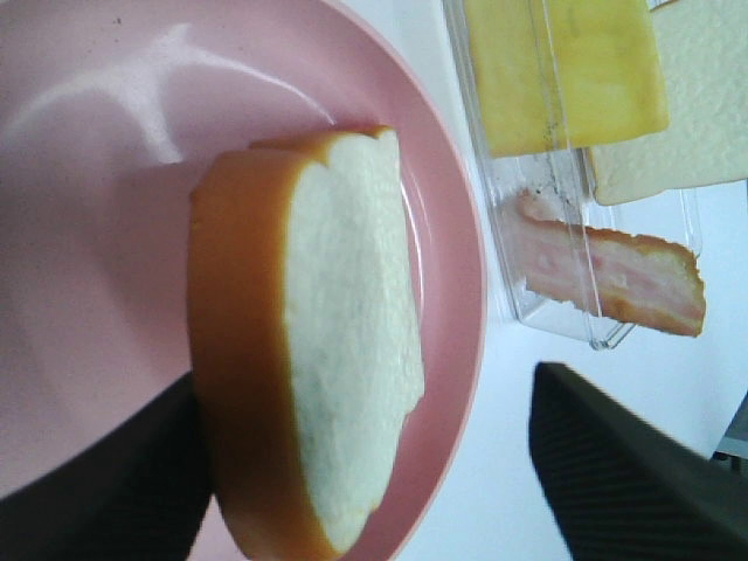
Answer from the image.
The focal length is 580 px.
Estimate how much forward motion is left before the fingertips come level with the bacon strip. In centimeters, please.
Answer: 11.9 centimetres.
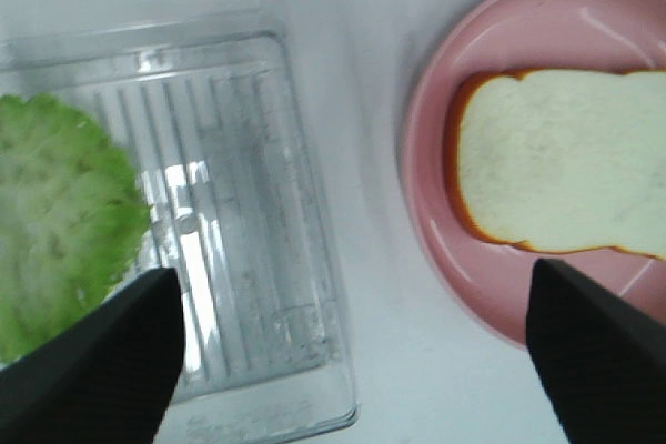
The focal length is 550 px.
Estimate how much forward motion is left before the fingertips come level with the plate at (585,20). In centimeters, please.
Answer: 21.6 centimetres.
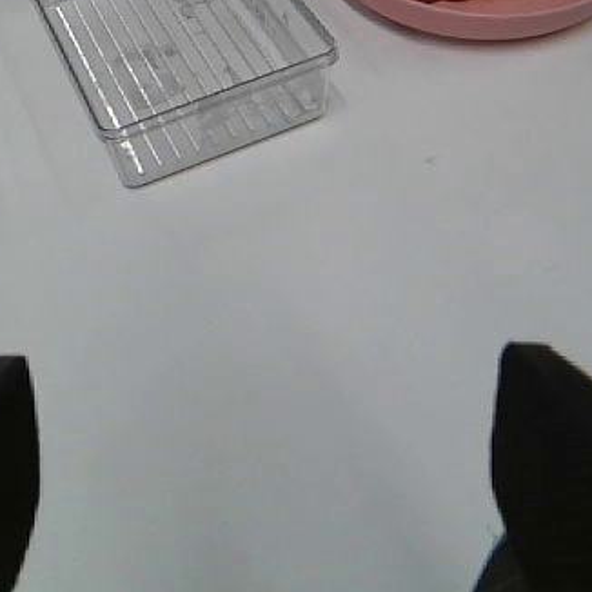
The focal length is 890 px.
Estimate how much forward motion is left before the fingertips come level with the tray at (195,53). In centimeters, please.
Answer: 43.3 centimetres.
